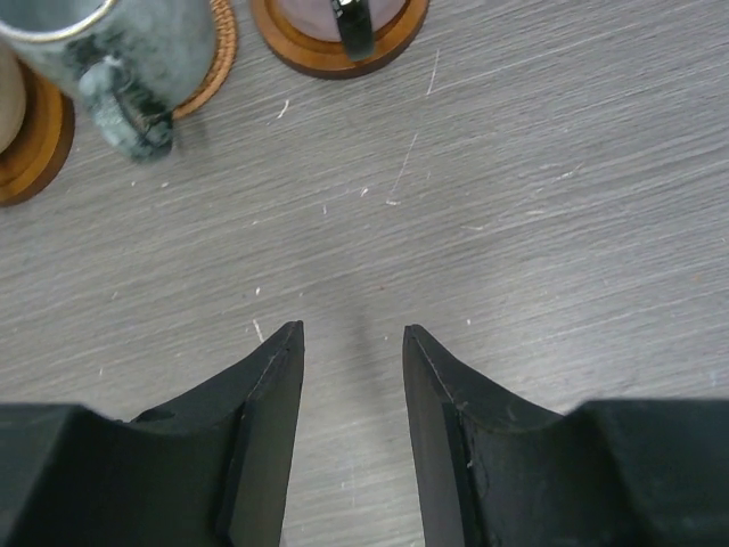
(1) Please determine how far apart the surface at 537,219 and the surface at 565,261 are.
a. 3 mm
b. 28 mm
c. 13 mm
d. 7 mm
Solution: b
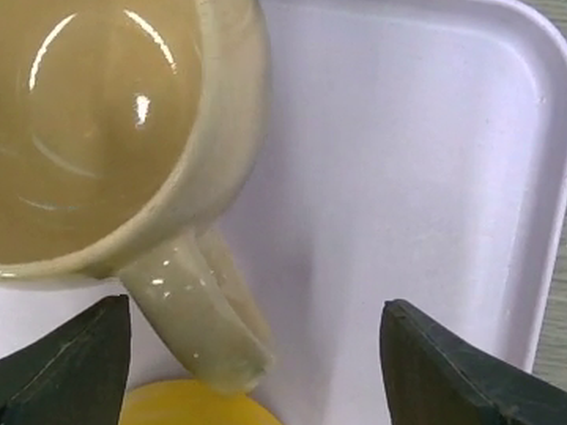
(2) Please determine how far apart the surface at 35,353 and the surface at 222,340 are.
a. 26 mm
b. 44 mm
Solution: b
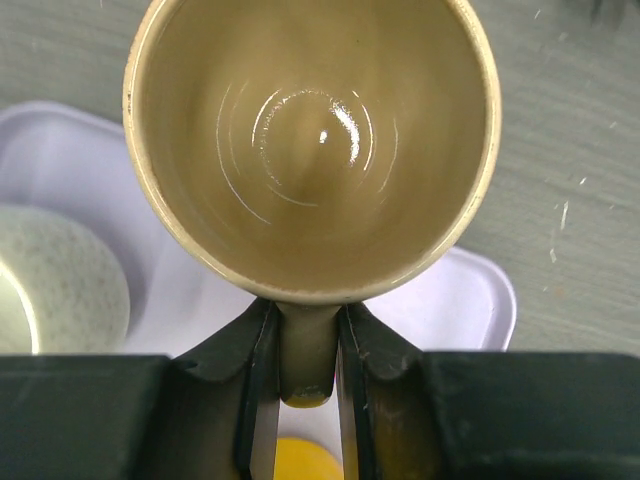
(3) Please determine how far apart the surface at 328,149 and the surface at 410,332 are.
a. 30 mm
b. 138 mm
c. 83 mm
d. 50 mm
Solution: b
